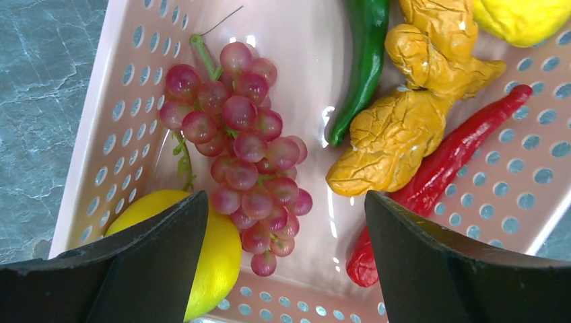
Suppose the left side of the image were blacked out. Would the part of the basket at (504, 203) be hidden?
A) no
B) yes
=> A) no
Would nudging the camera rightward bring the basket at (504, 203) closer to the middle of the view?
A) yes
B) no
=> A) yes
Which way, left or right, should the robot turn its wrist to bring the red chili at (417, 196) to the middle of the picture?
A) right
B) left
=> A) right
